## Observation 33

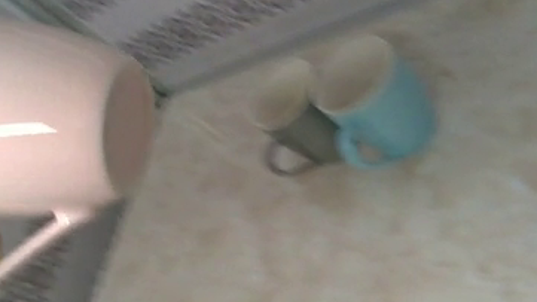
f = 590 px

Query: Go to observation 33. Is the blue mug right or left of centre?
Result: right
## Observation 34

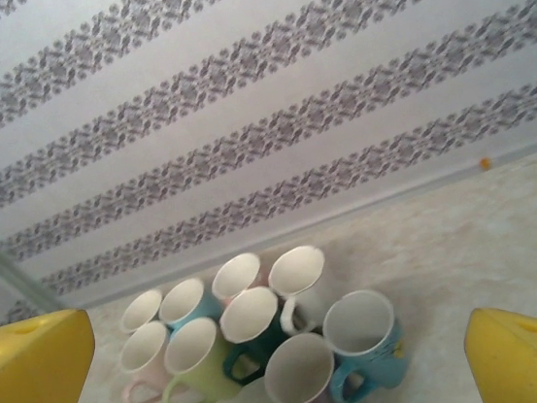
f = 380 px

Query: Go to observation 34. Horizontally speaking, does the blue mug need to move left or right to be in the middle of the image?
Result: left
